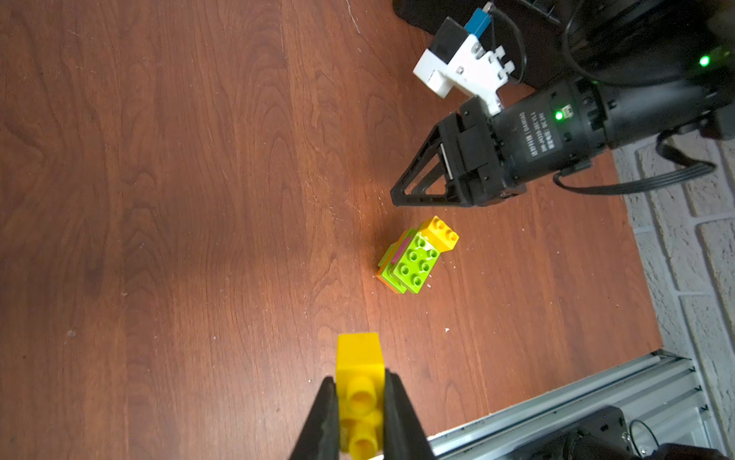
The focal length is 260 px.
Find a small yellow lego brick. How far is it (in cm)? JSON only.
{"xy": [435, 230], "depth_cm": 26.7}
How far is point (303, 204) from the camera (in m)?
0.302
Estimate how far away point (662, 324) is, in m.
0.464
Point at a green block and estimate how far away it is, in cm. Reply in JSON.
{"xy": [417, 261], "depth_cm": 27.5}
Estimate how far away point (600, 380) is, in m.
0.396
